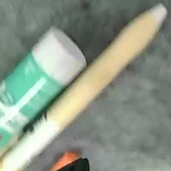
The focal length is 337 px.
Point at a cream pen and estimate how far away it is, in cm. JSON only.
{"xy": [96, 74], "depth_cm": 14.7}
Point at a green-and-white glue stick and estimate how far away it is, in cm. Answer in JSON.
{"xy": [14, 113], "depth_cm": 14.6}
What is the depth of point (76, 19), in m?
0.148
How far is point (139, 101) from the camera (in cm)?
15.9
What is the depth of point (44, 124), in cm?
15.6
